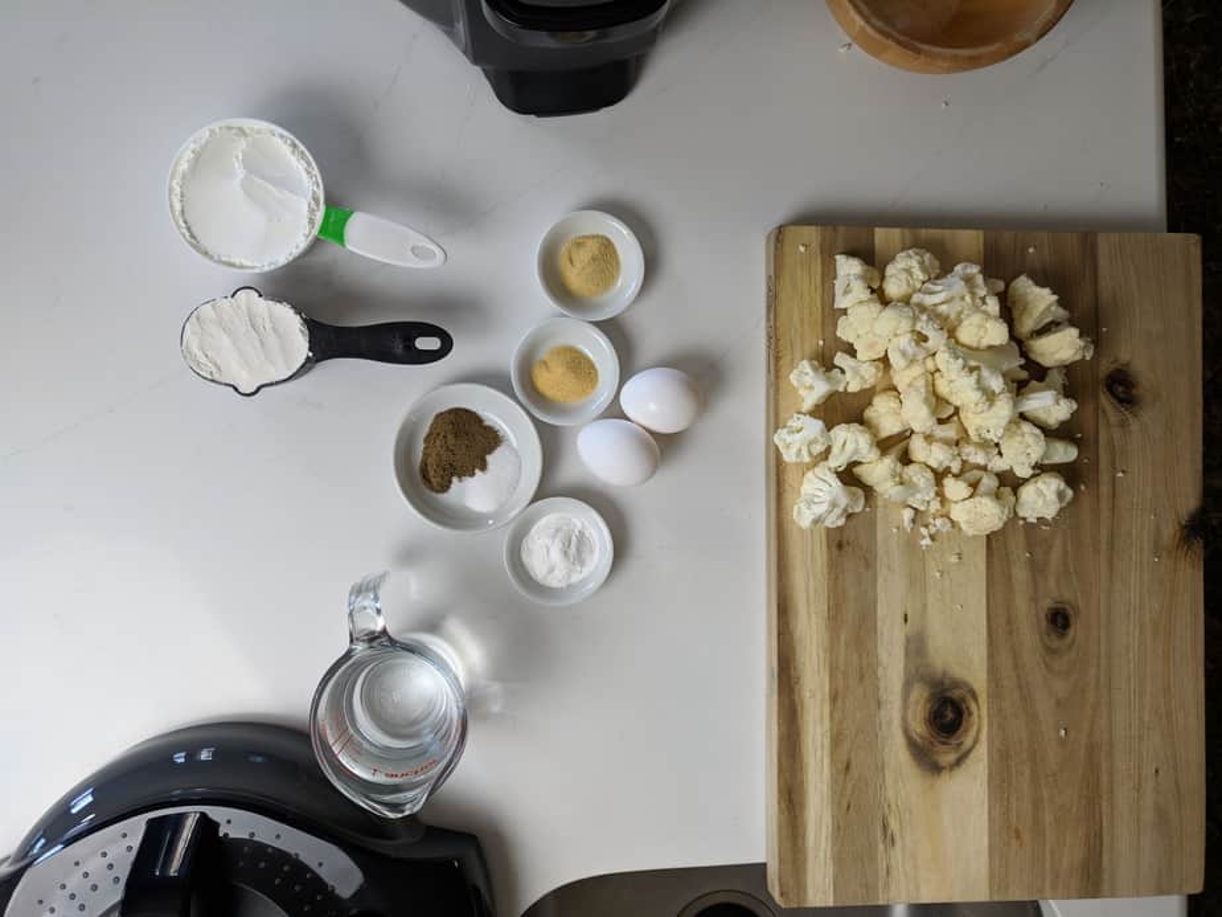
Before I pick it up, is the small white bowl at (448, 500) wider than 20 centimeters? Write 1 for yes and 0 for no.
0
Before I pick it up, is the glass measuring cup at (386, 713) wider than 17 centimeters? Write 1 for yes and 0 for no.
0
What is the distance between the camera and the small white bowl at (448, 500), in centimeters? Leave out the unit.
75.7
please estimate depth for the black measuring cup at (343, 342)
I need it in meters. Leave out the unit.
0.724
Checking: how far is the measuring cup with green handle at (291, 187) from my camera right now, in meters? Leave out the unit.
0.724
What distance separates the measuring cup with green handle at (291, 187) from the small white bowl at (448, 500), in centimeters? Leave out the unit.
22.4
